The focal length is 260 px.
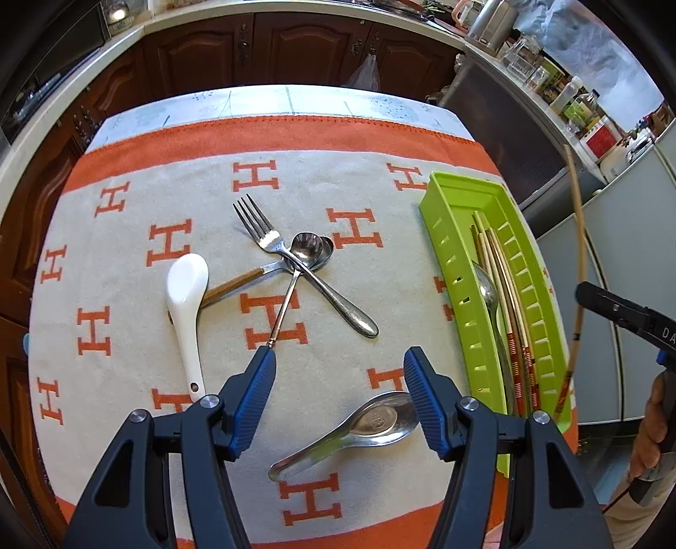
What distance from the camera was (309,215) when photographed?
0.233m

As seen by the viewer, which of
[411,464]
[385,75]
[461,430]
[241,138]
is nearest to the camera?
[461,430]

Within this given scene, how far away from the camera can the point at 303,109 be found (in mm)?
301

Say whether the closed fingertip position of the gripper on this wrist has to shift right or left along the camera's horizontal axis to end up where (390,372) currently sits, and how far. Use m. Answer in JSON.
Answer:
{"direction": "right", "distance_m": 0.044}

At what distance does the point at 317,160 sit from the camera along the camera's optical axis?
261 mm

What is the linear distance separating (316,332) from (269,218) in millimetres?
111

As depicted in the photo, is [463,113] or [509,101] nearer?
[509,101]

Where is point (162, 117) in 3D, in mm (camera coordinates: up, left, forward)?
(250, 256, 256)

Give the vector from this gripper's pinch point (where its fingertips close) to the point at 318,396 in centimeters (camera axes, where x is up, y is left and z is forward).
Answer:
(-4.7, 1.3, 5.1)

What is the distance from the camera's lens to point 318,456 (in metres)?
0.141

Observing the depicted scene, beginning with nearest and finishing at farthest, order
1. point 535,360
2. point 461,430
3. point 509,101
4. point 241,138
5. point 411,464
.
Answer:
point 461,430 → point 411,464 → point 535,360 → point 241,138 → point 509,101

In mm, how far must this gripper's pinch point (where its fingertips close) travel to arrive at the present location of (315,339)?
68

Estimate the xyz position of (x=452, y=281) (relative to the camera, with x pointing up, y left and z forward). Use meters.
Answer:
(0.005, -0.108, 0.224)

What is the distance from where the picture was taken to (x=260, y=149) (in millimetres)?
252

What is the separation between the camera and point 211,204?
21.8 cm

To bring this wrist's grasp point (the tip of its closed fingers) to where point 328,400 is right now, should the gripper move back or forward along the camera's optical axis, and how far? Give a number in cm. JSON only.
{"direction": "forward", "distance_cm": 5.1}

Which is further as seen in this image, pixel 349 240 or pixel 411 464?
pixel 349 240

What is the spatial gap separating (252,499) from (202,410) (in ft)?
0.468

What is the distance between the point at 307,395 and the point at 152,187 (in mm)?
257

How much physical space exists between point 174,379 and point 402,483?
20.1 centimetres

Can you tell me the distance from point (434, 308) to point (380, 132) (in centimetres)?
24.1

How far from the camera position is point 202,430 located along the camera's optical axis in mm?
61

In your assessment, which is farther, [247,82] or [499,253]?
[247,82]

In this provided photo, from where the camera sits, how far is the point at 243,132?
25.8 cm

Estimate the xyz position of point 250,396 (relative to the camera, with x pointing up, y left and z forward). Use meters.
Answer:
(-0.038, 0.030, 0.082)

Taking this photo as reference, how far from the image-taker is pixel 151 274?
0.184 m
